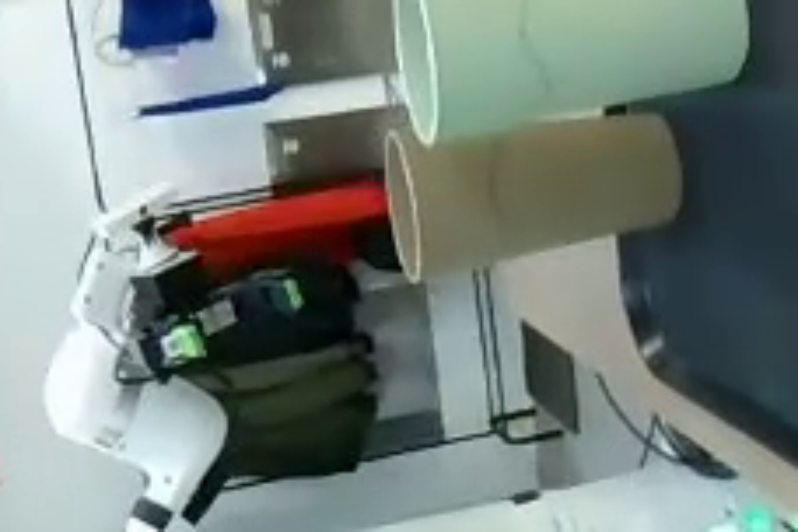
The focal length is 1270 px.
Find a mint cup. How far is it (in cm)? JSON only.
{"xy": [502, 43], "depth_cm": 54.1}
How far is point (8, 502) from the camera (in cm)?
435.3
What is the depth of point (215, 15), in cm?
402.8
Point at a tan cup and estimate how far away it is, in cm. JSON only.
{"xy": [565, 183], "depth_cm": 67.8}
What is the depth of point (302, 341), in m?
4.23
